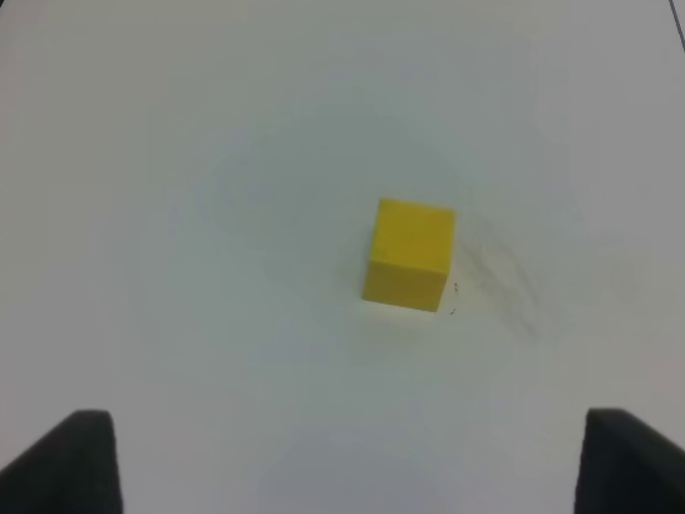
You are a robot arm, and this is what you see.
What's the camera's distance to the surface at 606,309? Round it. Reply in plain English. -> Seen from the camera, the surface at 606,309 lies at a depth of 36 cm.
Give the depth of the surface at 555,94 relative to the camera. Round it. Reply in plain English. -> Seen from the camera, the surface at 555,94 lies at a depth of 44 cm.
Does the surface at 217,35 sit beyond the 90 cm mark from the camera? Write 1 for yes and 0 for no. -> 0
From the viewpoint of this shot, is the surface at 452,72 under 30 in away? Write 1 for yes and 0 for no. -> 1
